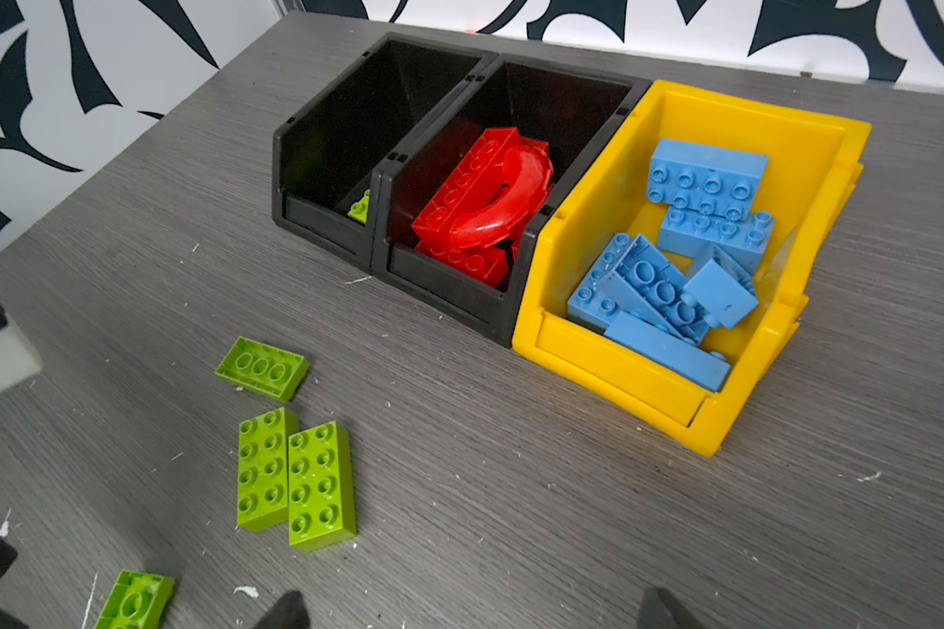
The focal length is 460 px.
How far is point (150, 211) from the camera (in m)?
0.48
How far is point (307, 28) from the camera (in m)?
0.64
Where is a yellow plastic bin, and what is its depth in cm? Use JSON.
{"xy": [812, 146], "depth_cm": 25.5}
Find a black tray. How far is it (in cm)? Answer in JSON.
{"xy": [567, 106], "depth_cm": 33.7}
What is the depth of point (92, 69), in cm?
57.1
